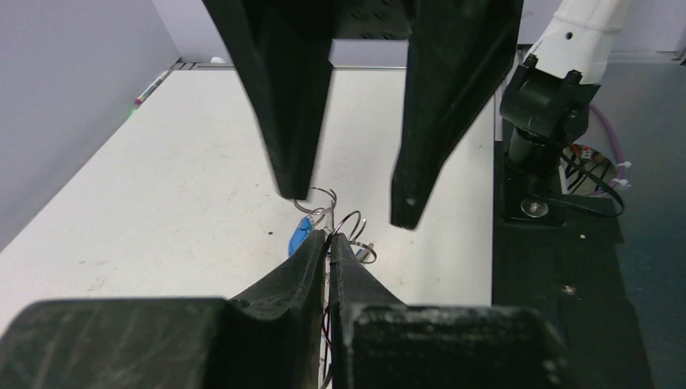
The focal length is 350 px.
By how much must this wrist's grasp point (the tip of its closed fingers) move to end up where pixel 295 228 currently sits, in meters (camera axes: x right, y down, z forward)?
(-0.056, 0.023, 0.321)

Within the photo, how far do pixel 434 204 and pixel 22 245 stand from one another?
62.8cm

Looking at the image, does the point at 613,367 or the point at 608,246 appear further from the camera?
the point at 608,246

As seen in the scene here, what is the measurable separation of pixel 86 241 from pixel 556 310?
62.8 cm

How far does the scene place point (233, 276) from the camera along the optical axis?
0.443m

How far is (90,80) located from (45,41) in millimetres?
94

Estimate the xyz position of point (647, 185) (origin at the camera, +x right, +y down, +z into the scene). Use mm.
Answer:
(384, -17, 433)

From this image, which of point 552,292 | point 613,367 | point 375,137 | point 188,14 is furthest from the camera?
point 188,14

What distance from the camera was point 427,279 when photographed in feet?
1.313

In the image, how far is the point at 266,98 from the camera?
0.401 ft

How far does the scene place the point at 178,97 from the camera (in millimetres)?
743

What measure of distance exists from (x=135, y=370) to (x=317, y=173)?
0.508 m

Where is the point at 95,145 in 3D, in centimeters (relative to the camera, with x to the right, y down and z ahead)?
(-49.8, -10.8, 70.3)

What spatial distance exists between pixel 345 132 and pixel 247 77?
472 millimetres

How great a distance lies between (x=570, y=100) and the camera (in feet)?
1.150

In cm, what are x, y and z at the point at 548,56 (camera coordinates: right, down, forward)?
(21.1, -14.5, 35.2)

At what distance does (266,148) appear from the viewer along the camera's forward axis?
0.439 feet

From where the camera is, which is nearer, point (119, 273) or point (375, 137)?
point (119, 273)

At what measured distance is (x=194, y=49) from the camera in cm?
86.0

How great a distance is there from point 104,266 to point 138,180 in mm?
165

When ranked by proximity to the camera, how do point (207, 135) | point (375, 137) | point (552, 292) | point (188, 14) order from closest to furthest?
point (552, 292), point (375, 137), point (207, 135), point (188, 14)

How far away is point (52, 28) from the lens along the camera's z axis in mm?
603

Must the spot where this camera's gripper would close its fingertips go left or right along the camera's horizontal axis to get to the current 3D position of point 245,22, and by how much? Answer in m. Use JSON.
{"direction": "left", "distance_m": 0.025}

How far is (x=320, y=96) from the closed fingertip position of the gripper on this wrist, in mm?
62

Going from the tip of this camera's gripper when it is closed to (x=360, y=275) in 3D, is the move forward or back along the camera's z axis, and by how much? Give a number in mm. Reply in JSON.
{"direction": "back", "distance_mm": 55}

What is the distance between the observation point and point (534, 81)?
1.208 ft

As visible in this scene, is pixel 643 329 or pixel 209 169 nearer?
pixel 643 329
